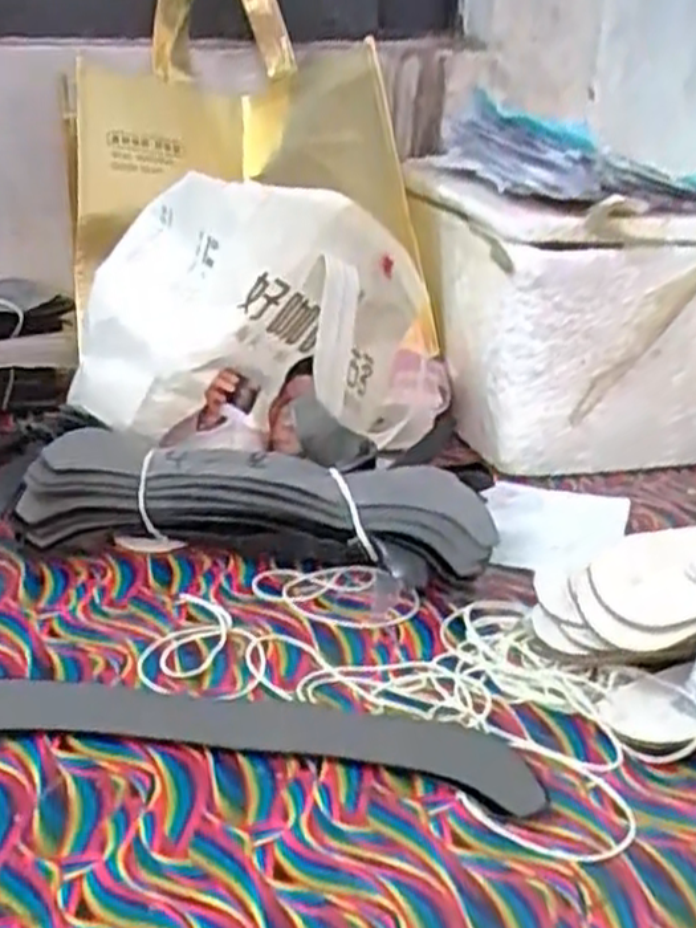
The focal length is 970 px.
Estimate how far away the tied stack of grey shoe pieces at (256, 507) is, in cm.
63.7
